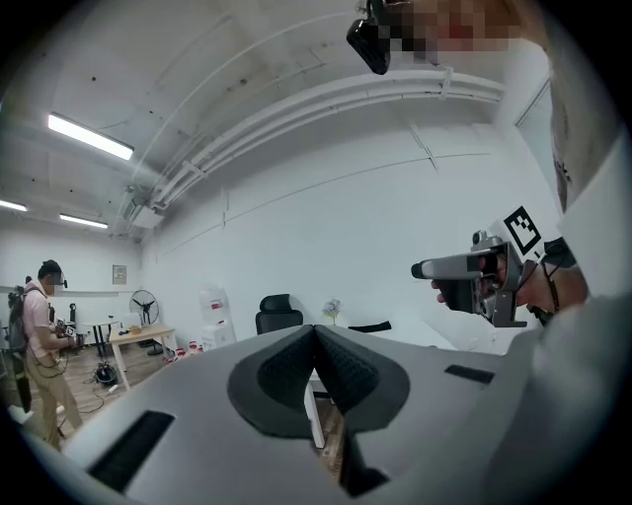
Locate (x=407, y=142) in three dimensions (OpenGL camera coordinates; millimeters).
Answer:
(969, 1144, -1186)

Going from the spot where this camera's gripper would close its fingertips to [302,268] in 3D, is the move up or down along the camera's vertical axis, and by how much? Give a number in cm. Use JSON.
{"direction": "down", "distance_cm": 10.2}

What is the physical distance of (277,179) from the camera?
5.234 ft

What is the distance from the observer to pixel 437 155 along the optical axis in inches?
42.22

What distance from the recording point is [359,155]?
132.7 cm

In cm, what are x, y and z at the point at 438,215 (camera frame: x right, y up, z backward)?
(107.9, 31.9, -104.5)

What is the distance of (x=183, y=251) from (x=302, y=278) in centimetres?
230.1

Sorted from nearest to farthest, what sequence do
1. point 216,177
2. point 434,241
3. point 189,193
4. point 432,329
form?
point 432,329 < point 434,241 < point 216,177 < point 189,193

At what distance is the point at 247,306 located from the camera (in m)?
1.537

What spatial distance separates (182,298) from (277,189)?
7.964 feet

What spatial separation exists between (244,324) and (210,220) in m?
1.533

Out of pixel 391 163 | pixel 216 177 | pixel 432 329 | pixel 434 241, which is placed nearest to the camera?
pixel 432 329

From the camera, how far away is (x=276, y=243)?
1500mm

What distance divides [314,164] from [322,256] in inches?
39.81

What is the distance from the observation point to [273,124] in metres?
1.185

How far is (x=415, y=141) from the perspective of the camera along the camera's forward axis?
1.159 metres

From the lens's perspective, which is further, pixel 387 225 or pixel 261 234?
pixel 261 234

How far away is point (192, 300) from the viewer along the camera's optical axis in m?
1.893

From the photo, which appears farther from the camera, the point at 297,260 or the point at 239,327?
the point at 239,327

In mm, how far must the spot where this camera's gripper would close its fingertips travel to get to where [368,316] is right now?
1239

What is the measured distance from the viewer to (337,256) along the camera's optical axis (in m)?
1.292

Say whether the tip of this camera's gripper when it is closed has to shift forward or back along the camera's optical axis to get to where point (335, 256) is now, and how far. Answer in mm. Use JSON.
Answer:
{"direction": "forward", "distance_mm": 1189}

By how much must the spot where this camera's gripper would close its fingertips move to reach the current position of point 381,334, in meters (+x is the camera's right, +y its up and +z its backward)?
(0.486, -0.552, -0.841)

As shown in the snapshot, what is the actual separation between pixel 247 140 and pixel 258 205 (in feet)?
2.400

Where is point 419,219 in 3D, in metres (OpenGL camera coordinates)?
(0.897, 0.281, -1.101)

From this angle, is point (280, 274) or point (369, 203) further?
point (280, 274)

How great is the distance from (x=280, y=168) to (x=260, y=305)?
1.544 m
